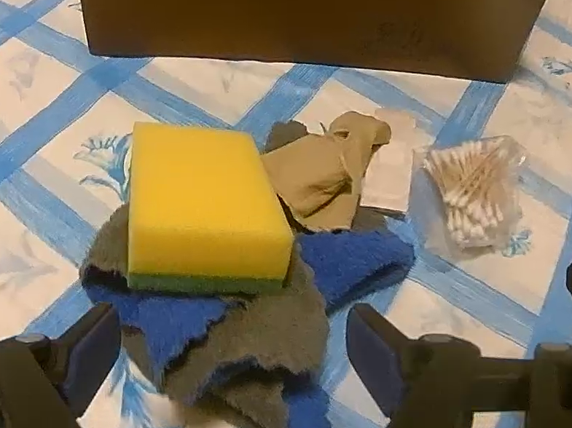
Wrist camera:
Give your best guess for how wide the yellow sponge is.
About 2.7 inches
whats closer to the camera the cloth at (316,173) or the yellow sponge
The yellow sponge
